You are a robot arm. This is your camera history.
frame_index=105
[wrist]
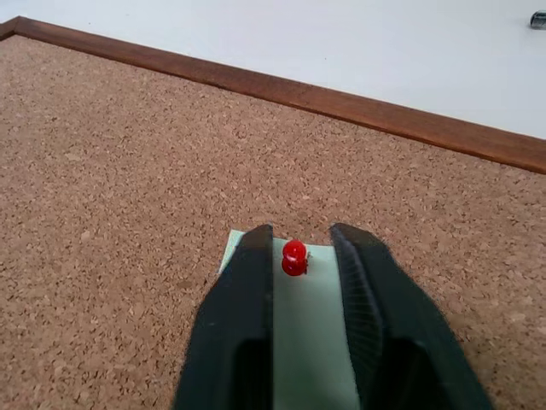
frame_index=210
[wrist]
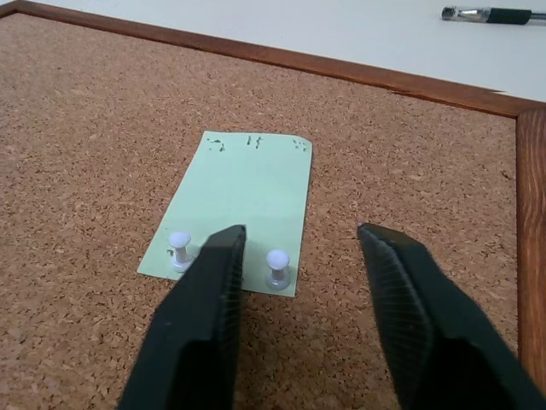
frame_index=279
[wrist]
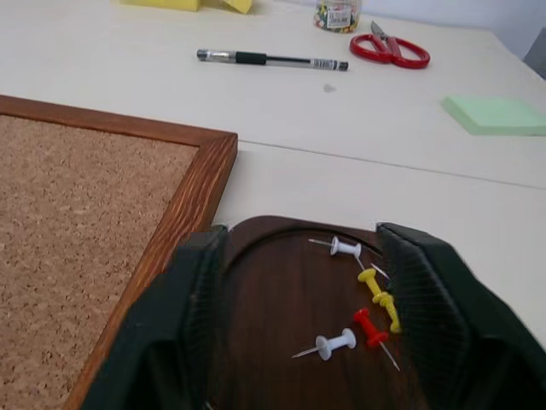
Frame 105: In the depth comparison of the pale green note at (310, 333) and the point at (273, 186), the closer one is the pale green note at (310, 333).
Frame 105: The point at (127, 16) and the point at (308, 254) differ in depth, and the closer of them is the point at (308, 254).
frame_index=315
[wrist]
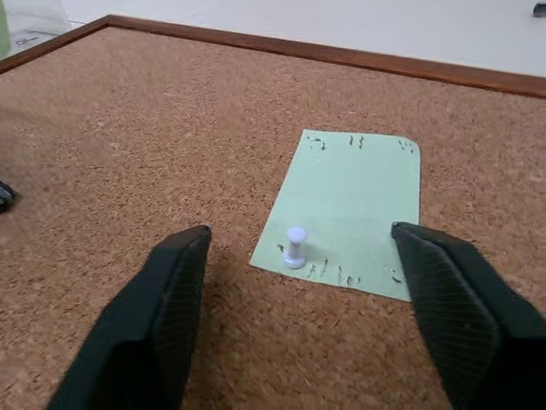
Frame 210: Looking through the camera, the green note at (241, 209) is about 0.123 m away.
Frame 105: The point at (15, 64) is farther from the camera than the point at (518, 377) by 0.117 m.
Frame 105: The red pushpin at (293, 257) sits 0.095 m from the camera.
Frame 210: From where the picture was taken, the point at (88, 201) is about 0.127 m away.
